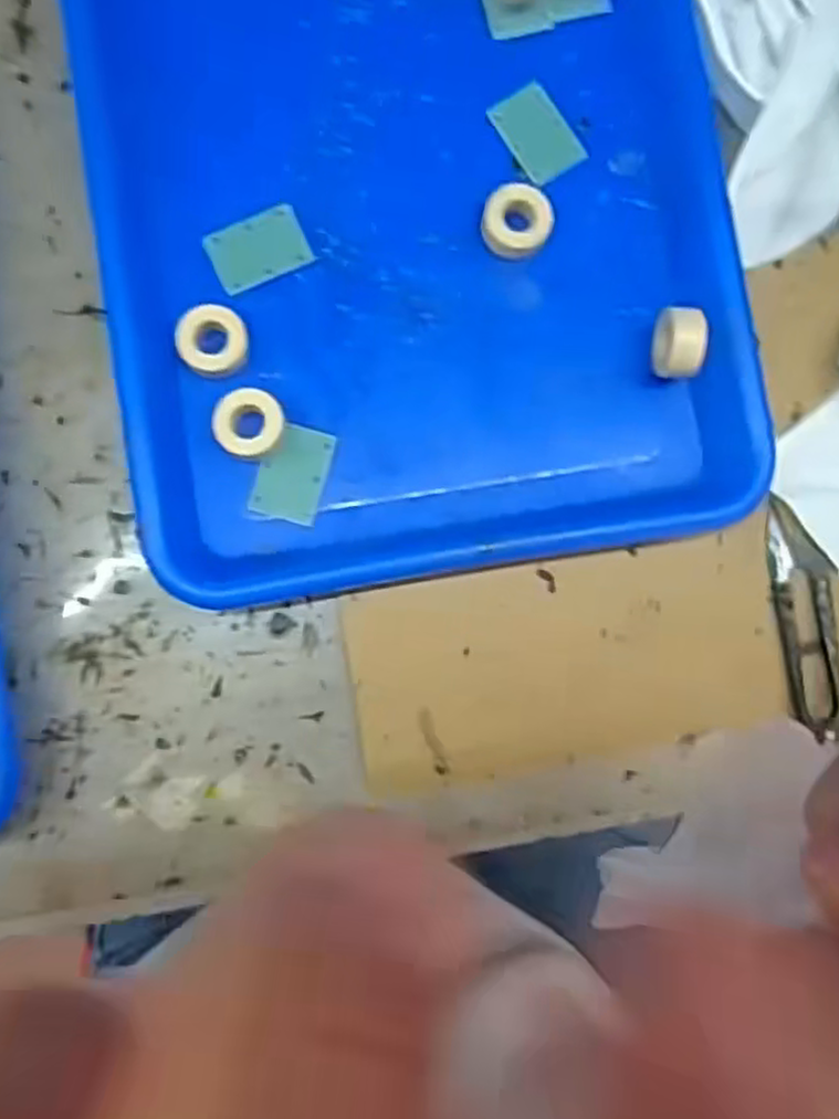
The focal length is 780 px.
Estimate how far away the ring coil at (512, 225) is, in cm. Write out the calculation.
Edge pixels: (515, 181), (515, 260)
Actual size ≈ 3.3 cm
Size in pixels = 260 − 181 = 79 px
Depth = focal length × actual size / size in pixels = 780 × 3.3 / 79 = 32.6 cm
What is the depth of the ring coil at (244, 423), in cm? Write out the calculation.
Edge pixels: (211, 423), (286, 423)
Actual size ≈ 3.0 cm
Size in pixels = 286 − 211 = 75 px
Depth = focal length × actual size / size in pixels = 780 × 3.0 / 75 = 31.2 cm
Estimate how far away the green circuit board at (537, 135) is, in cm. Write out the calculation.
Edge pixels: (511, 94), (562, 176)
Actual size ≈ 4.2 cm
Size in pixels = √((562 − 511)² + (176 − 94)²) = 97 px
Depth = focal length × actual size / size in pixels = 780 × 4.2 / 97 = 33.8 cm
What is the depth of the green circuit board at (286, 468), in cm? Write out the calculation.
Edge pixels: (306, 427), (279, 521)
Actual size ≈ 4.0 cm
Size in pixels = √((306 − 279)² + (521 − 427)²) = 98 px
Depth = focal length × actual size / size in pixels = 780 × 4.0 / 98 = 31.8 cm
